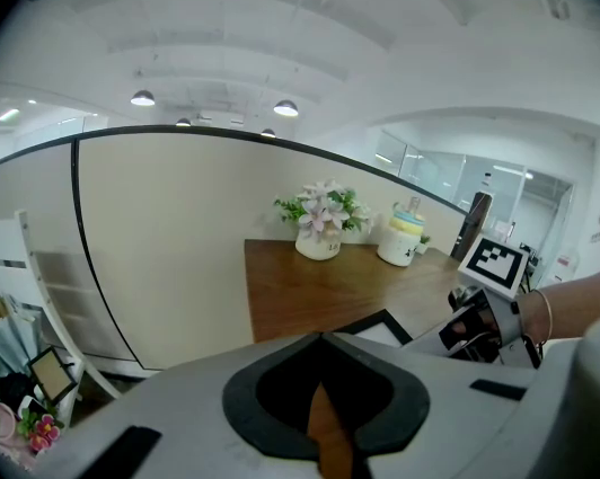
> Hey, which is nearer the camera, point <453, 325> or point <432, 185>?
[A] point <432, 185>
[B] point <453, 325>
B
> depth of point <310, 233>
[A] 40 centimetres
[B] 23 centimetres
A
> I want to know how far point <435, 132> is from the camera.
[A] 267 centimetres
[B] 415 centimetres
A
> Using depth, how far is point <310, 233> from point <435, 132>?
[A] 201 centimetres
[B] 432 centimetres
B
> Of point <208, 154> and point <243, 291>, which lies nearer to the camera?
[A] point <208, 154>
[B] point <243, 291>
A
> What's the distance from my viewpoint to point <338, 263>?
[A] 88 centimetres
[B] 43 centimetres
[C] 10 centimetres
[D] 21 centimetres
B
